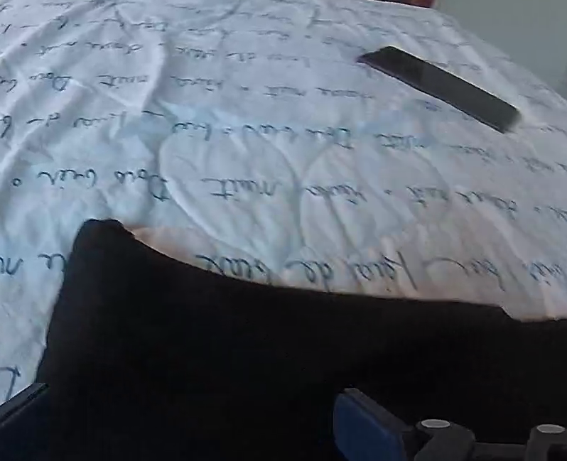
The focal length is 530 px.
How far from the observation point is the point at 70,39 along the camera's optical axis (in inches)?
16.55

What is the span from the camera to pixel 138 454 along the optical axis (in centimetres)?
16.3

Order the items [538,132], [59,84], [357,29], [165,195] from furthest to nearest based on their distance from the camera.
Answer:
[357,29], [538,132], [59,84], [165,195]

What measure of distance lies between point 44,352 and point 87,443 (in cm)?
4.4

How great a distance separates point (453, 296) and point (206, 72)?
0.258 m

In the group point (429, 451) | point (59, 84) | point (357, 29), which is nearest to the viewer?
point (429, 451)

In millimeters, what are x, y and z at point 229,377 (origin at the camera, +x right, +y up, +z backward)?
(-20, -55, -193)

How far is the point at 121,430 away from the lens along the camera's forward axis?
0.551 ft

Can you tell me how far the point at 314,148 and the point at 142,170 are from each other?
11.6 centimetres

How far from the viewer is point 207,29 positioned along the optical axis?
1.582 ft

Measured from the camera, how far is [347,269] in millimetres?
269

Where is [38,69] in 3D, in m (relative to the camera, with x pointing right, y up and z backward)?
(-0.187, 0.130, -0.369)

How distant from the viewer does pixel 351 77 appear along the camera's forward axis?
0.449 metres

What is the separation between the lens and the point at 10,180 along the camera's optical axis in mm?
267

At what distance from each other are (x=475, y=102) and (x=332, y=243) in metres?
0.277

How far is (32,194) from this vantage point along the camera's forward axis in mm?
261

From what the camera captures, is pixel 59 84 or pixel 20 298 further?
pixel 59 84

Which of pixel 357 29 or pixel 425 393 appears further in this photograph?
pixel 357 29

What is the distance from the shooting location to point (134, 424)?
0.171m

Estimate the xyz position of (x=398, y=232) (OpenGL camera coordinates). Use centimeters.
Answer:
(6.6, -0.1, -29.9)

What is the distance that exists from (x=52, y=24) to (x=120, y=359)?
386 millimetres
